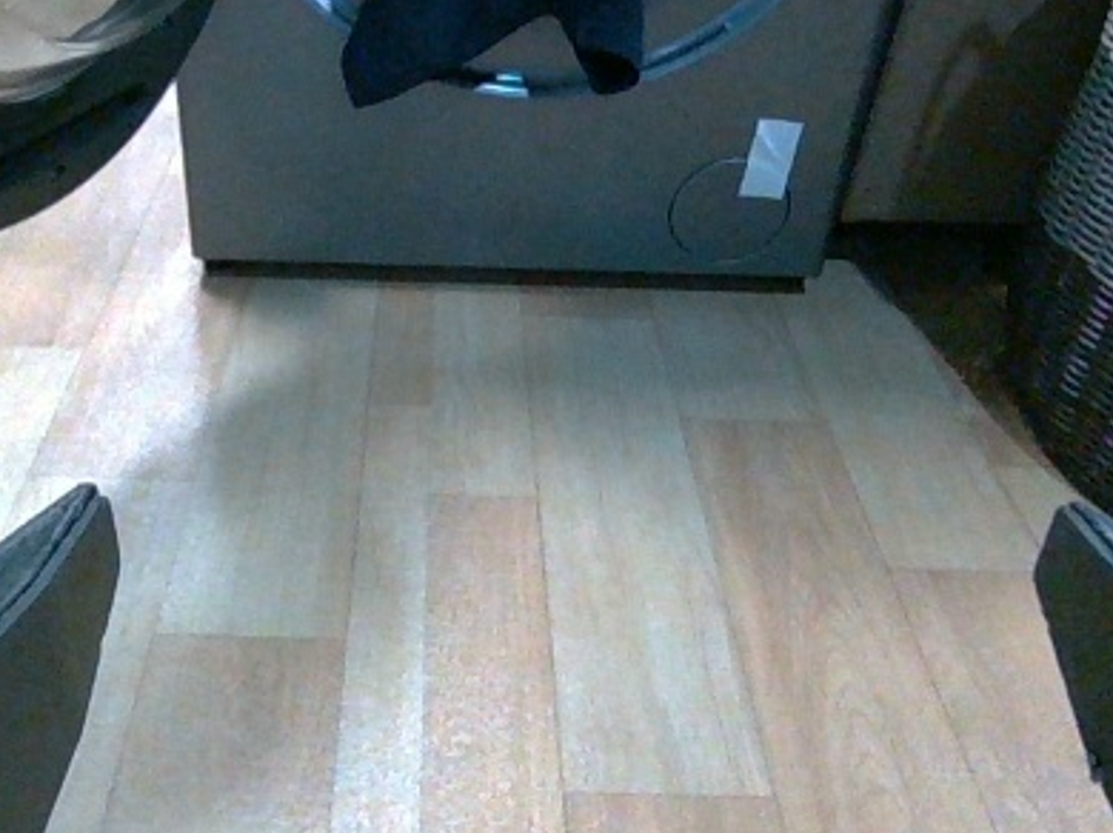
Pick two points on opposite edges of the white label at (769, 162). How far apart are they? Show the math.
Real span ≈ 7.8 cm
Edges: (760, 199), (781, 122)
Apparent span = √((781 - 760)² + (199 - 122)²) = 80 px
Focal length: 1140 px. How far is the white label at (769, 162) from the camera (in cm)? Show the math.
Distance from the camera = focal length · real span / apparent span = 1140 · 7.8 / 80 = 111.2 cm
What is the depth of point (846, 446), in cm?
97.9
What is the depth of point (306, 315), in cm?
108.0
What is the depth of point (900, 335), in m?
1.124
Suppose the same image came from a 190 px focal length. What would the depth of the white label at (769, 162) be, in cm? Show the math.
Distance from the camera = focal length · real span / apparent span = 190 · 7.8 / 80 = 18.5 cm
